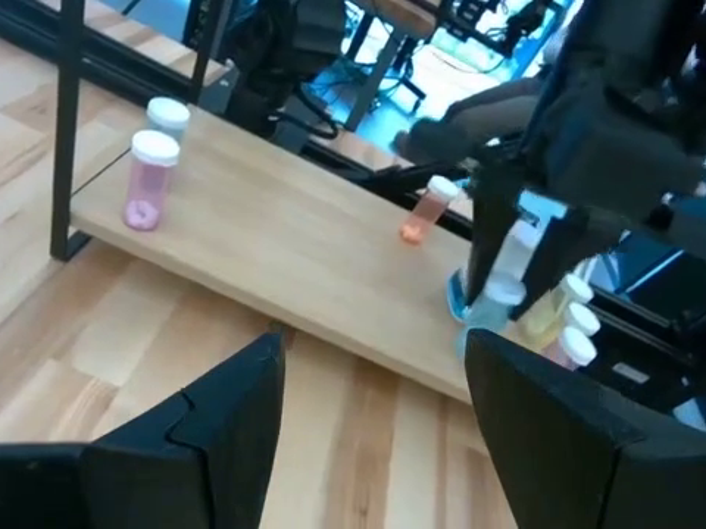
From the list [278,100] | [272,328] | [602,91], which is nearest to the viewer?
[602,91]

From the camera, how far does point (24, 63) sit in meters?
0.446

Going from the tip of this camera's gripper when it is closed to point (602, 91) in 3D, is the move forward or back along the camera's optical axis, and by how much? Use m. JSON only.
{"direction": "forward", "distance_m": 0.139}

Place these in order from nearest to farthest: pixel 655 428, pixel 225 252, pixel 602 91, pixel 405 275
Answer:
pixel 655 428 < pixel 602 91 < pixel 225 252 < pixel 405 275

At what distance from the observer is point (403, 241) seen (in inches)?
17.02

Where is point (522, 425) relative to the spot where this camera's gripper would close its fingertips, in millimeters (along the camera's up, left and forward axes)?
(-7, -23, -29)

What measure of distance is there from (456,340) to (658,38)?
0.224 metres

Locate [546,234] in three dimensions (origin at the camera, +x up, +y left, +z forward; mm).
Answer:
(18, -118, 298)

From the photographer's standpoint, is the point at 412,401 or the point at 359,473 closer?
the point at 359,473

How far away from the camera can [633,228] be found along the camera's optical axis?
10.17 inches

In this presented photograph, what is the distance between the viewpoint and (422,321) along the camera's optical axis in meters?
0.367

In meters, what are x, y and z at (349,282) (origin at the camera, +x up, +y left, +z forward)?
(-0.014, 0.003, 0.360)

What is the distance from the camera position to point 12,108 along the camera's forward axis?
15.60 inches

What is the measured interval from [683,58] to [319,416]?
289 mm

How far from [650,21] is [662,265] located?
2640 mm

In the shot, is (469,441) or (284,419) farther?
(469,441)

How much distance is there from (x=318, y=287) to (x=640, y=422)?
0.285 meters

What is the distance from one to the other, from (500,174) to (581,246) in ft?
0.208

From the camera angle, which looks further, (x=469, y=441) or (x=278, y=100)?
(x=278, y=100)

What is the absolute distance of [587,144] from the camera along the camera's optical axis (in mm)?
216

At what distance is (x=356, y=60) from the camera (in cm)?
282.5

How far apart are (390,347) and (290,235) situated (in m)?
0.115

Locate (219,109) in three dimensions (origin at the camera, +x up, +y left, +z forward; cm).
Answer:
(16.1, 13.9, 48.9)

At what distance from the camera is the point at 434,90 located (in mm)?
3166

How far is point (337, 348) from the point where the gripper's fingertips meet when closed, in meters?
0.264

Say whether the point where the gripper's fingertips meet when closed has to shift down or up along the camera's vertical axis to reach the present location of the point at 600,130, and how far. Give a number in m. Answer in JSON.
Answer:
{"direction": "up", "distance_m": 0.079}

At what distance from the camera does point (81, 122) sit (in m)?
0.423
